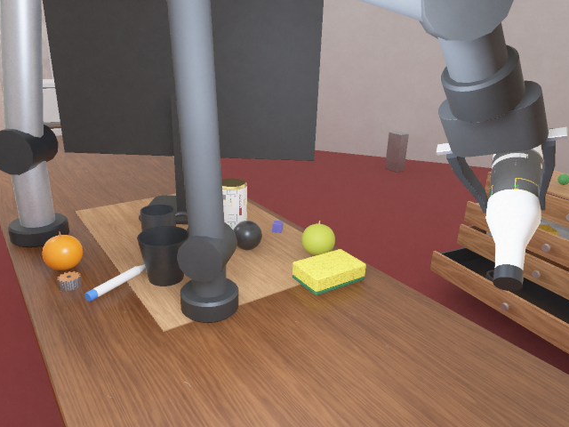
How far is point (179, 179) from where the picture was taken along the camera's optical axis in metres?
1.049

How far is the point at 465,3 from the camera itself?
1.212ft

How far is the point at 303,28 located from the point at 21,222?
70.6cm

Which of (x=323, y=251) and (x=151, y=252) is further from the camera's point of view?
(x=323, y=251)

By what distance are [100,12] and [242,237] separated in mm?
563

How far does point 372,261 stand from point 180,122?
1.775 metres

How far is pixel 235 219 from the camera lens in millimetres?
935

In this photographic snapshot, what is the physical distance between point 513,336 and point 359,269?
47.50 inches

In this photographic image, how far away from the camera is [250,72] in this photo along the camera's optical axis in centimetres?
98.6

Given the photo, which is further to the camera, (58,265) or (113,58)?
(113,58)

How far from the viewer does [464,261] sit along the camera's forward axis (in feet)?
6.628

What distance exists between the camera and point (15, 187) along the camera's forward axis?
0.880 meters

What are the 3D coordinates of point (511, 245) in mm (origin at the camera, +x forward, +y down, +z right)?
(528, 38, 261)

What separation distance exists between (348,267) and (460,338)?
0.699 ft

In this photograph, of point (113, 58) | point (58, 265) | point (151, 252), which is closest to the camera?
point (151, 252)

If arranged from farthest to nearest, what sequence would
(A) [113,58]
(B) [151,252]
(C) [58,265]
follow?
(A) [113,58] → (C) [58,265] → (B) [151,252]

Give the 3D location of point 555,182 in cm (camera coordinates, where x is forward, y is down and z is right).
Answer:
(180.8, -12.0, 106.4)

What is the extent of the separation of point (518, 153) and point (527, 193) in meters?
0.066

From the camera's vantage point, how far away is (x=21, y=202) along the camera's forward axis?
34.93 inches

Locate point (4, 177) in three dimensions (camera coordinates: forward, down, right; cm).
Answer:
(131.7, -10.6, -82.8)

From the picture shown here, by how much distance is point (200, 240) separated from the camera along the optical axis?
2.097ft

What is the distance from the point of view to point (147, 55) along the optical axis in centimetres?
97.5
